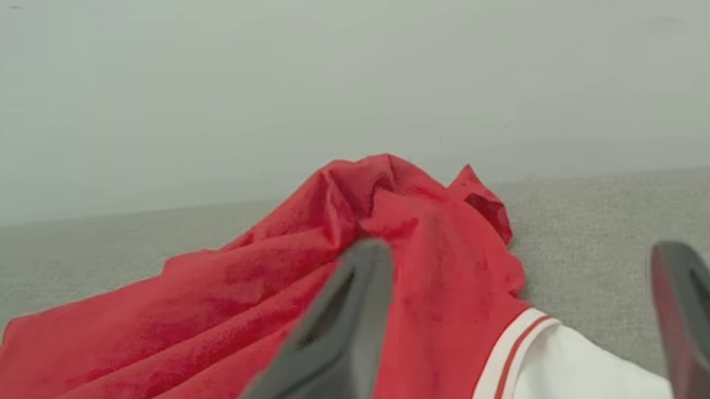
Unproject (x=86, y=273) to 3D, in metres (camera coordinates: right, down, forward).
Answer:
(-0.173, 0.050, 0.482)

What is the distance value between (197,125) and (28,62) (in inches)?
7.33

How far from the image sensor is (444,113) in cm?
67.1

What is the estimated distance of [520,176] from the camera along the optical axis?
67.9 cm

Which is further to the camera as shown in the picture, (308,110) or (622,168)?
(308,110)

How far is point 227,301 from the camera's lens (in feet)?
1.149

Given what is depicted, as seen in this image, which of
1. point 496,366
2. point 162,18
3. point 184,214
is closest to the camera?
point 496,366

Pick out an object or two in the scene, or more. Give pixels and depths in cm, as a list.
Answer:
- garment (197,378): 30.3 cm

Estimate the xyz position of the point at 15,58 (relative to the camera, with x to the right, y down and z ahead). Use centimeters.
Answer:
(-34.9, -14.8, 78.7)

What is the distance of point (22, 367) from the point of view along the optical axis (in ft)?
1.156

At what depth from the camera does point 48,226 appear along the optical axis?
2.022 feet

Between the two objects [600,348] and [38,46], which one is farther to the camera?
[38,46]

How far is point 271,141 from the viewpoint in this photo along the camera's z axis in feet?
2.440

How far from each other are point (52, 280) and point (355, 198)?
233mm

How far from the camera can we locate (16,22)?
0.766 m

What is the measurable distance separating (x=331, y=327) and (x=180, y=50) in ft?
2.222

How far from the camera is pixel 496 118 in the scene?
657 mm

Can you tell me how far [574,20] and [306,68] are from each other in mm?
271
